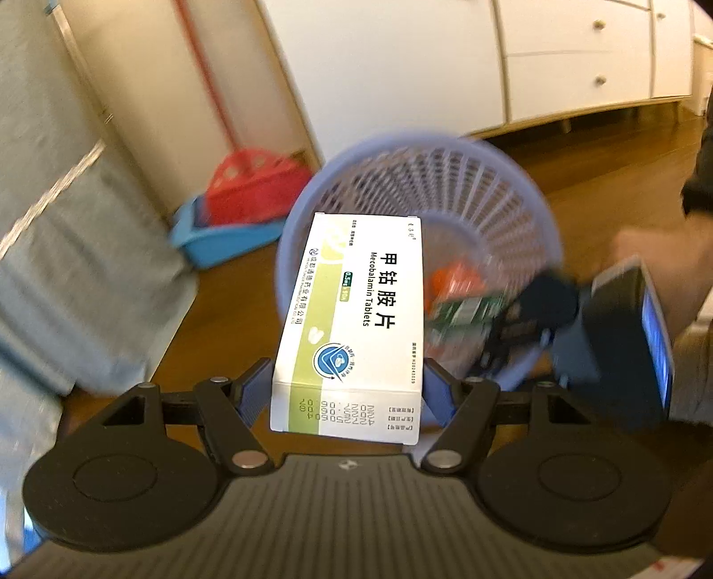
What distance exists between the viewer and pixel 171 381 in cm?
50.0

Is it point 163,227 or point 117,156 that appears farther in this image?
point 163,227

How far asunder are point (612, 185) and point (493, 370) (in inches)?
23.42

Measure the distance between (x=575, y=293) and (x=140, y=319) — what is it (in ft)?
2.069

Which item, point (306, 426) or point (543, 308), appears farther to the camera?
point (543, 308)

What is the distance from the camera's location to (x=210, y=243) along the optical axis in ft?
2.105

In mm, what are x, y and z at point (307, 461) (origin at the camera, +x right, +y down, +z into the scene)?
(-9, 36, 61)

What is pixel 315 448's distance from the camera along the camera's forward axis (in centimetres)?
37.1

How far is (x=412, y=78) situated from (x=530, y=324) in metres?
0.450

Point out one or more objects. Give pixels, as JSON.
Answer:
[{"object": "lilac basket", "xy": [512, 196]}]

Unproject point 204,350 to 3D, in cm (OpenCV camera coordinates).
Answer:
(-25.8, 11.1, 53.0)

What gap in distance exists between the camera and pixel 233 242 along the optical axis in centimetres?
65.8

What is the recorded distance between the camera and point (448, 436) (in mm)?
69

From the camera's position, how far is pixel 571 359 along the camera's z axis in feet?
0.590

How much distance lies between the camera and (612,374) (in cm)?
11.9

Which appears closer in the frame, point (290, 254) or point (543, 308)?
point (543, 308)

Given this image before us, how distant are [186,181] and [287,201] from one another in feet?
0.930

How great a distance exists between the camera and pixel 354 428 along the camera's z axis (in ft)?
0.425
